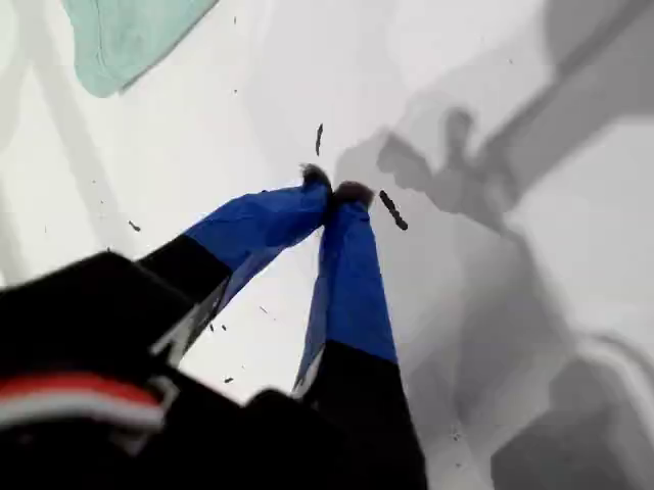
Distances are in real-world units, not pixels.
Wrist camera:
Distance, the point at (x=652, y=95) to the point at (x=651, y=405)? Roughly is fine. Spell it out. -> ten centimetres
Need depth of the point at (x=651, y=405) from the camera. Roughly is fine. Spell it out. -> sixteen centimetres
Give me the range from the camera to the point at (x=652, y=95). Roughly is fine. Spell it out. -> fourteen centimetres
